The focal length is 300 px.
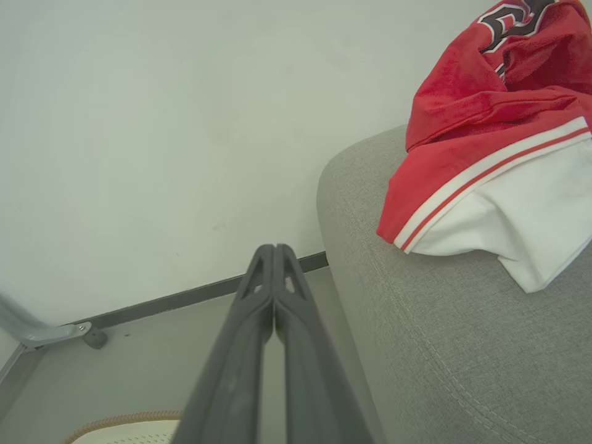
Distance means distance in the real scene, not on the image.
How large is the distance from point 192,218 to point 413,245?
54.2cm

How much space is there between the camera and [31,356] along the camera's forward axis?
2.527ft

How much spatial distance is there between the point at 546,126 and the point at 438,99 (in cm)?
10.3

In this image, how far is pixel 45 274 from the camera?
722 mm

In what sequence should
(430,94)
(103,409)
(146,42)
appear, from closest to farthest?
(430,94), (146,42), (103,409)

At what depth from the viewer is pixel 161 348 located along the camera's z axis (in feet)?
2.364

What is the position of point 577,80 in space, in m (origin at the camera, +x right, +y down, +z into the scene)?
(0.255, -0.128, 0.280)

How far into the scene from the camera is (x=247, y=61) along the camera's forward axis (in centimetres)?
53.5

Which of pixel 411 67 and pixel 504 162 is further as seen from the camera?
pixel 411 67

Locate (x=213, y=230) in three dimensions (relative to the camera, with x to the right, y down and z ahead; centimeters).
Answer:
(-19.6, 2.0, 70.7)

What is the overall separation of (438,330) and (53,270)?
867 millimetres

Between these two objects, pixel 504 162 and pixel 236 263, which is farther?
pixel 236 263

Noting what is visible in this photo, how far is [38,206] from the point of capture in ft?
2.065

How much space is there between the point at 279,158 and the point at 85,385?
719mm

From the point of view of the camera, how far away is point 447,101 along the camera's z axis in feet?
0.973

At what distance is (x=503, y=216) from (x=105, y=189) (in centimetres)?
68.9

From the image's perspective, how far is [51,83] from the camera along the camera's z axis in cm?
51.7

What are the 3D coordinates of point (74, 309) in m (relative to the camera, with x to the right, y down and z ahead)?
(-0.617, 0.241, 0.790)

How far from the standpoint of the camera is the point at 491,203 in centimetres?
23.8

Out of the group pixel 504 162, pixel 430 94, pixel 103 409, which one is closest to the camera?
pixel 504 162

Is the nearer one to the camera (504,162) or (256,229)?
(504,162)

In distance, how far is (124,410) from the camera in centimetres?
60.0

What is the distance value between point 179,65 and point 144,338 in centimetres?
65.2
